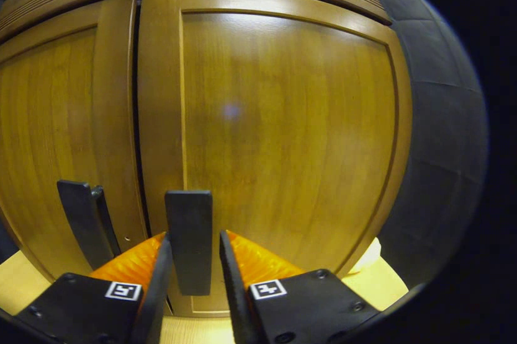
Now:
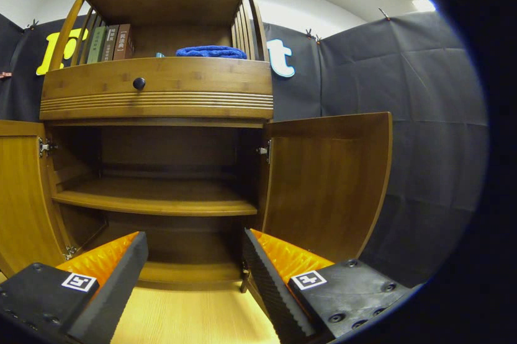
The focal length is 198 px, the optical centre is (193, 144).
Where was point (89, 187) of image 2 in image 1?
hidden
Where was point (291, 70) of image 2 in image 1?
hidden
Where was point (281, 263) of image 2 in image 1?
on the gripper
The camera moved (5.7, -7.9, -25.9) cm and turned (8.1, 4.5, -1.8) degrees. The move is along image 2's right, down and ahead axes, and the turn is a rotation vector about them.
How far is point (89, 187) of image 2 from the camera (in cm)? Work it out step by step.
Same point in image 1: hidden, so can't triangulate
Estimated depth ≈ 54.7 cm
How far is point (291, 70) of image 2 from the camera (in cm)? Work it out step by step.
Same point in image 1: hidden, so can't triangulate
Estimated depth ≈ 101.4 cm
